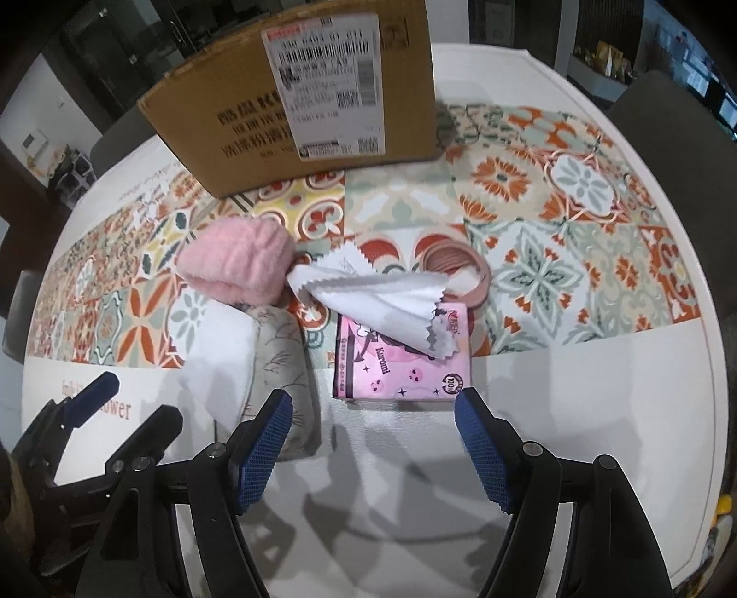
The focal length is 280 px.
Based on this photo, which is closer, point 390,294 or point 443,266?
point 390,294

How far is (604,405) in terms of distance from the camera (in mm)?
132

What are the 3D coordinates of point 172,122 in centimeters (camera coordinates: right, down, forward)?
(-16.6, -16.1, 14.7)

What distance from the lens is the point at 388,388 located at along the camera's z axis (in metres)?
0.138

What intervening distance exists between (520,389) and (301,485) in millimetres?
146

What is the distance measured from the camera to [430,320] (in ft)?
0.431

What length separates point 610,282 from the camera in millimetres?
157

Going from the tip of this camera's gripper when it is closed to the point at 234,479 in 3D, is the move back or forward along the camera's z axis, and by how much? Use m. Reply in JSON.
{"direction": "back", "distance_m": 0.065}

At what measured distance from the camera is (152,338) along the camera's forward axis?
211mm

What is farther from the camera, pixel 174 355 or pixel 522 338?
pixel 174 355

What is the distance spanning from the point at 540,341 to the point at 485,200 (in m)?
0.115

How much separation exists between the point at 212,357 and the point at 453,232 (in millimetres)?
194

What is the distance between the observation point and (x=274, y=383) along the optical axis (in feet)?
0.485

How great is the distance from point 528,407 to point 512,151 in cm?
22.5

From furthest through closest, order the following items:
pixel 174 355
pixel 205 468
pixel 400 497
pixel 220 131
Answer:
pixel 174 355 → pixel 220 131 → pixel 400 497 → pixel 205 468

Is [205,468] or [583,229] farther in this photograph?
[583,229]

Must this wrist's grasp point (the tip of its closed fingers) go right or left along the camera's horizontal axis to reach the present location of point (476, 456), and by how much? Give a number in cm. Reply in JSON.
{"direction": "right", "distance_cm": 3.6}

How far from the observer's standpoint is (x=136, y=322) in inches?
8.79

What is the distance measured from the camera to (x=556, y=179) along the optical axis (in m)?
0.194

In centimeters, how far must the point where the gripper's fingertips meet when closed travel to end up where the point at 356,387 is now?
1.5

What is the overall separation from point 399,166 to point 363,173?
3.2cm

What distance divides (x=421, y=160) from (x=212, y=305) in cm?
21.2

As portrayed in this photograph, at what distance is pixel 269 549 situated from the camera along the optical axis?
13.6cm

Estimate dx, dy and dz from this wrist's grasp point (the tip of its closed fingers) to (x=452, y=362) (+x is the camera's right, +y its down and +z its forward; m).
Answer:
(0.038, -0.014, 0.006)

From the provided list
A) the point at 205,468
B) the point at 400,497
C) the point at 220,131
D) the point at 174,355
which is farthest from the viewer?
the point at 174,355

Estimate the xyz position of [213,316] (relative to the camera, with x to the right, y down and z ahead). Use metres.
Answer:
(-0.118, 0.000, 0.188)

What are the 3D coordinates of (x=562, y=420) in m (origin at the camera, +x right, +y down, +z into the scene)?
(0.116, 0.063, 0.137)
